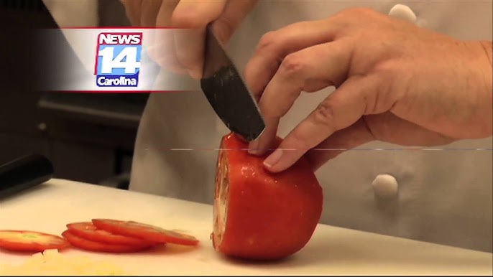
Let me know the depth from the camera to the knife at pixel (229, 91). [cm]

About 62.6 centimetres.

